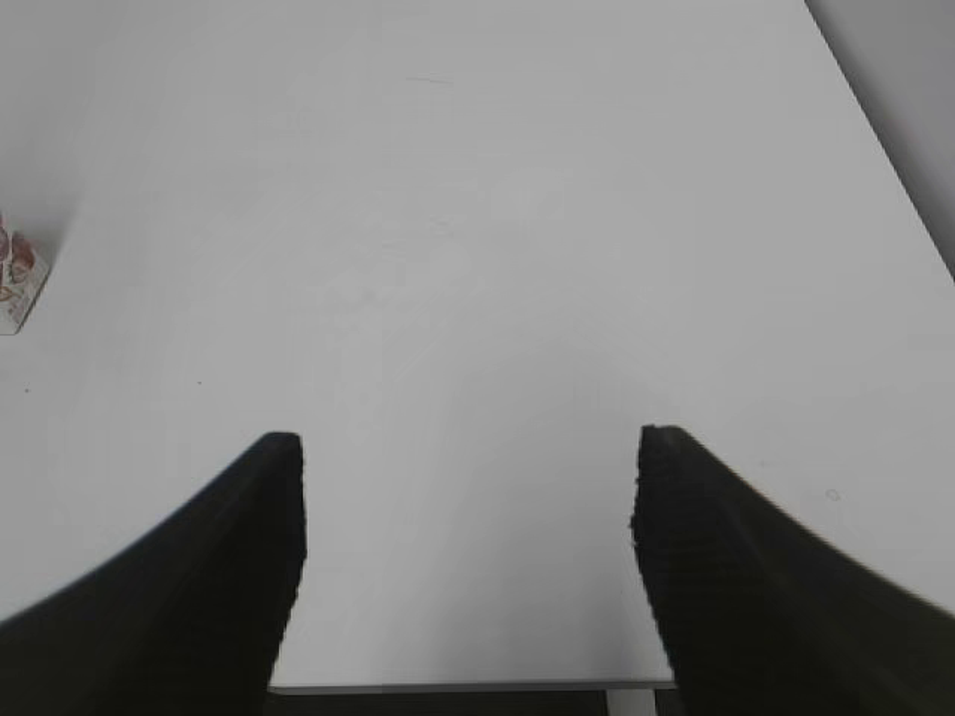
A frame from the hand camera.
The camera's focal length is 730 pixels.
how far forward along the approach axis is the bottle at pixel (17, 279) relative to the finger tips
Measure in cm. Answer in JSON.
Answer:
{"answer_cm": 30.4}
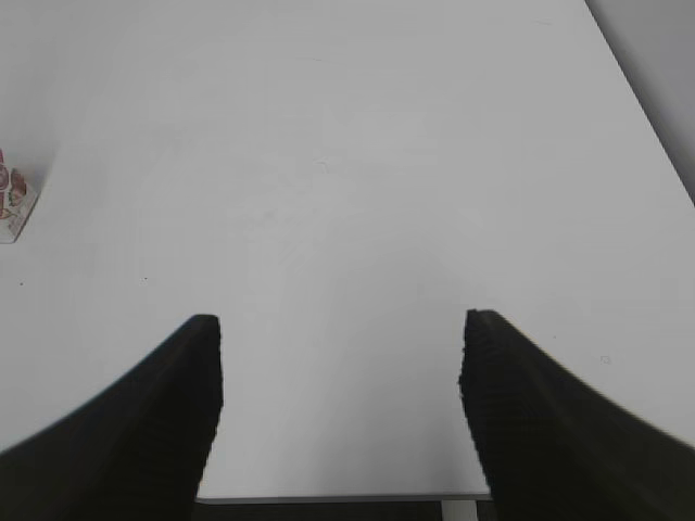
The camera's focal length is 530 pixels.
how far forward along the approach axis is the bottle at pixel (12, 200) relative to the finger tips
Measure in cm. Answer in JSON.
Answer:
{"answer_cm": 30.4}
